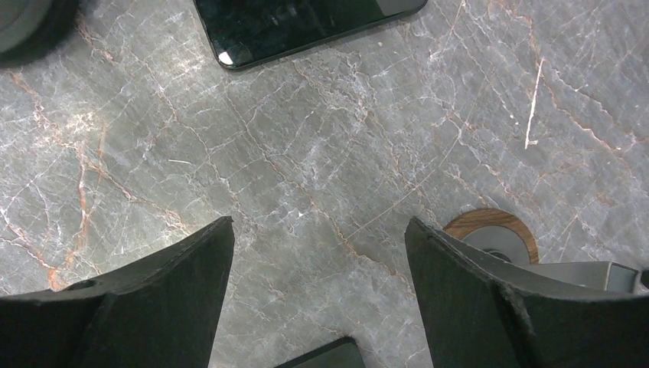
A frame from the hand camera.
Measured in 3D, the distance from the spot at (16,277) to the spot at (463,175) is 11.9 inches.
The estimated distance from the spot at (601,203) to the spot at (570,151) is 2.2 inches.
The distance between the camera and the spot at (463,175) comes out to 9.7 inches.
As far as I can tell, the spot at (570,151) is 10.3 inches from the camera.
